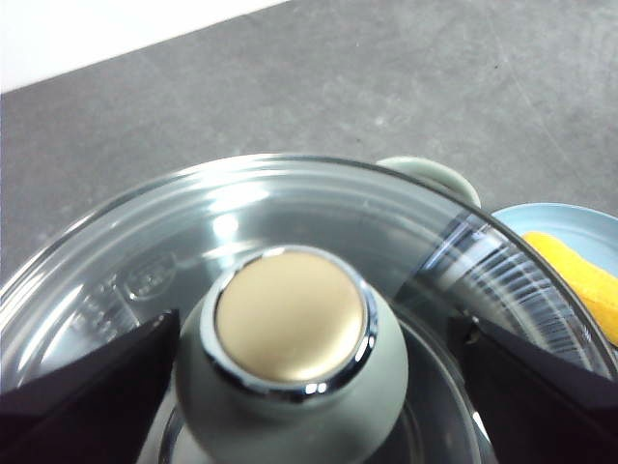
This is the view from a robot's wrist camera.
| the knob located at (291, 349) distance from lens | 10.7 cm |
